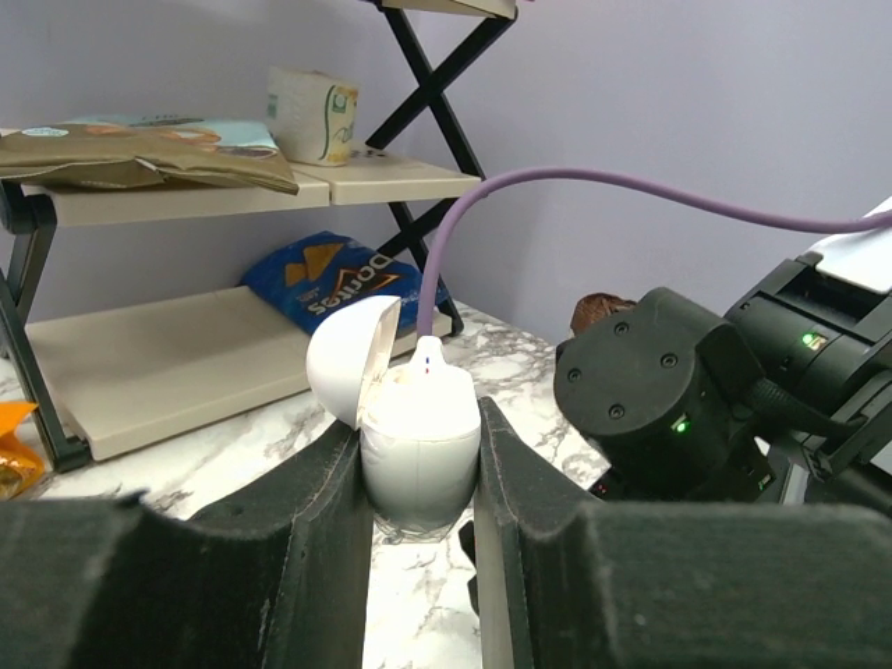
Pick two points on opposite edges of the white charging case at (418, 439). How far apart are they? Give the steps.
Physical size ≈ 4.6 cm
Edge pixels: (352, 305), (457, 518)
Size in the image = √((457 − 352)² + (518 − 305)²) = 237 px
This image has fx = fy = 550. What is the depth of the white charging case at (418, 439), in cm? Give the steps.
Distance = focal length × physical size ÷ size in the image = 550 × 4.6 ÷ 237 = 10.7 cm
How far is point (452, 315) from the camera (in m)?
0.80
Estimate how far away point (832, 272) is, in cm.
26.0
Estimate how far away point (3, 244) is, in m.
0.53
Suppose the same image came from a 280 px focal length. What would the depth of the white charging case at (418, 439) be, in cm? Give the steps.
Distance = focal length × physical size ÷ size in the image = 280 × 4.6 ÷ 237 = 5.4 cm
